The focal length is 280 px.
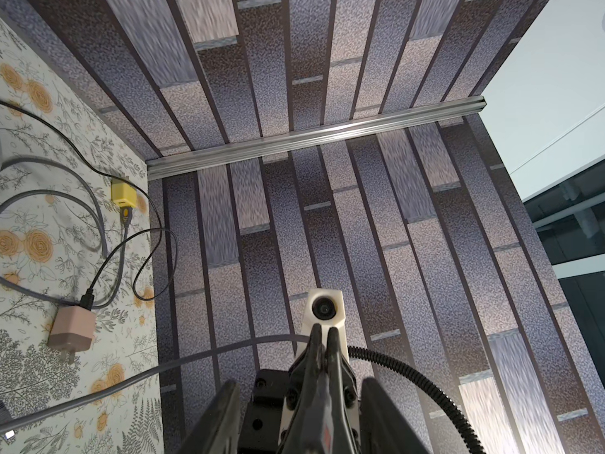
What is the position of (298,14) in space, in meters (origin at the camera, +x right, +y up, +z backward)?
(-0.008, 0.347, -0.495)

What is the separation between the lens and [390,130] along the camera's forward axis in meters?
0.810

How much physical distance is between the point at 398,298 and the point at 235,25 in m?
0.619

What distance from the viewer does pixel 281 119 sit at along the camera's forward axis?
71.8 cm

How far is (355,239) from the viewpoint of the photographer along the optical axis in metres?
0.709

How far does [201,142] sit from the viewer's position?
0.724 m

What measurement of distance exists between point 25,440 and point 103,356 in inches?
5.41

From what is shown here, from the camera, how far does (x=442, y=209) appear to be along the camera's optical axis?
0.734 metres

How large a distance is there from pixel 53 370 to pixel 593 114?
2277 mm

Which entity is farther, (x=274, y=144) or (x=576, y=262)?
(x=576, y=262)

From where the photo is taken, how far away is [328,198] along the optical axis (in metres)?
0.743

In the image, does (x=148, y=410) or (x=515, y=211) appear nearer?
(x=148, y=410)

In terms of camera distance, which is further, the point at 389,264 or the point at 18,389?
the point at 389,264

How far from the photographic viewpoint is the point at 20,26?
1.288 ft

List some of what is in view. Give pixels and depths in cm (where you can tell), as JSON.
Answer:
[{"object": "pink charger", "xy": [72, 330], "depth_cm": 32.9}, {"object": "grey cable", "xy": [196, 355]}, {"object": "plug", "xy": [318, 431], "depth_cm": 8.1}]

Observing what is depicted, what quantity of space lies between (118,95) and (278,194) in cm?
39.2

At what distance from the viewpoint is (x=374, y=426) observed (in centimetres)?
7.3

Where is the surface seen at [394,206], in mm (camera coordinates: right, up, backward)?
(238, 49, -737)
